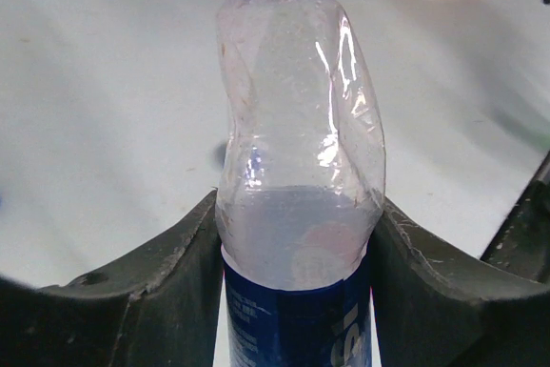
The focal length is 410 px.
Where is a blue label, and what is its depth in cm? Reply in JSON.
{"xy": [300, 336], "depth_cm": 10.1}
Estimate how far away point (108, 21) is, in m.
0.42
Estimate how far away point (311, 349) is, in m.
0.10
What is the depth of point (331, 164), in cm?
9.5
